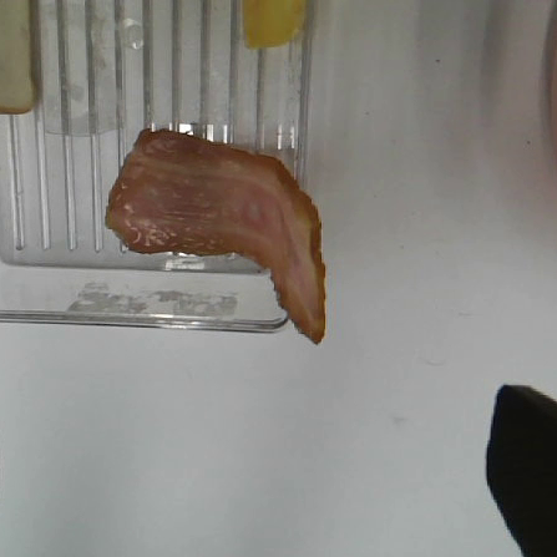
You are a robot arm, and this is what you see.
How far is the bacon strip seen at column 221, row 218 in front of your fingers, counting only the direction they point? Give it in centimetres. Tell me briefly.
About 13.5 centimeters.
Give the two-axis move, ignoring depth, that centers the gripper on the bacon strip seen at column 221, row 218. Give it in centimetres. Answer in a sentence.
Move the gripper 0.6 centimeters left and 0.5 centimeters up.
